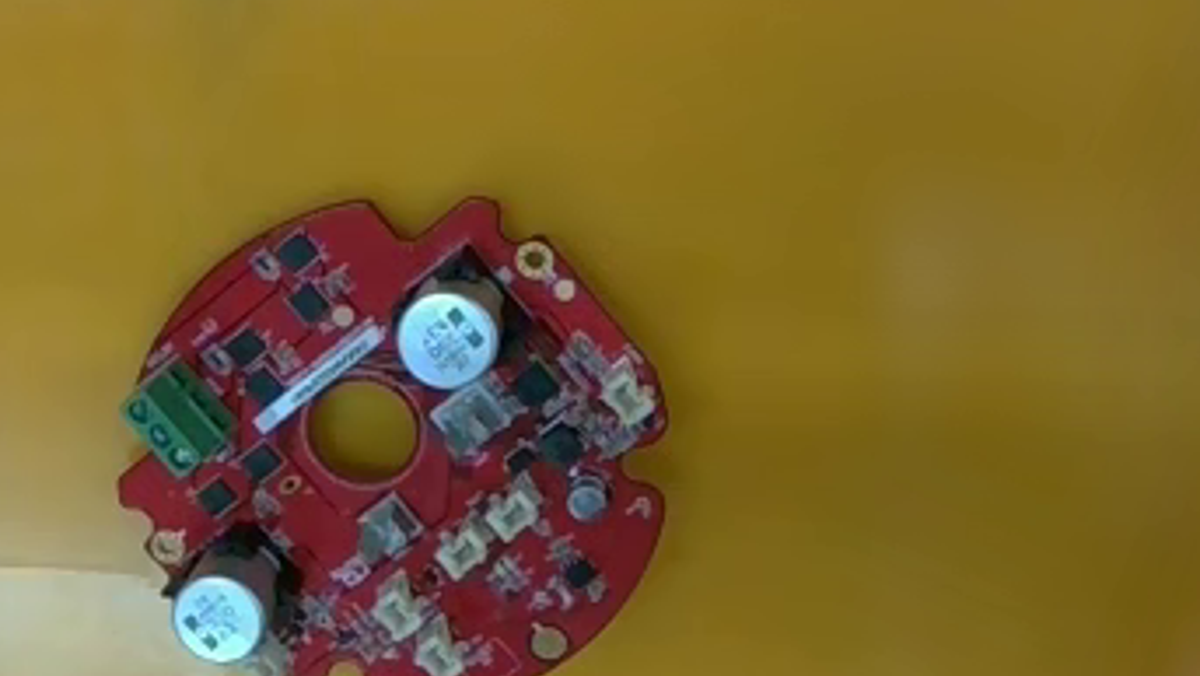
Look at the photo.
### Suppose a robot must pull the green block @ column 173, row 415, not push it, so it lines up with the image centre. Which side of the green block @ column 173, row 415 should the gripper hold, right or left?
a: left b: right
b

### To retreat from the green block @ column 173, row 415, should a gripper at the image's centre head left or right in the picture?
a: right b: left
a

